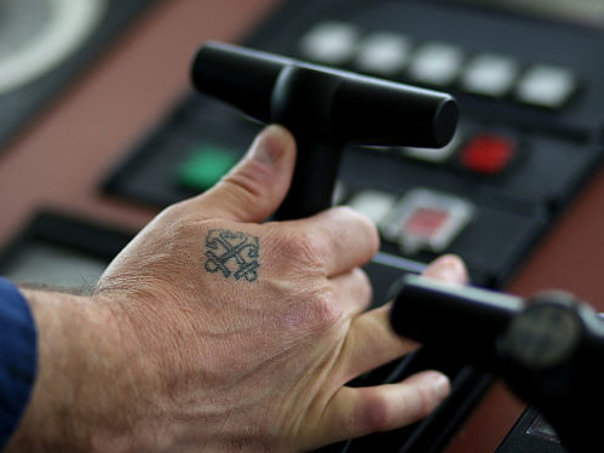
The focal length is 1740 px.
How long is the black throttle lever at 322,113 please? Measure in centimetres.
=> ~11.1 cm.
Tell me how far it is between the black lever arm at 570,366 and the black throttle lever at 322,113. Measure in centimetres.
=> ~20.5 cm.
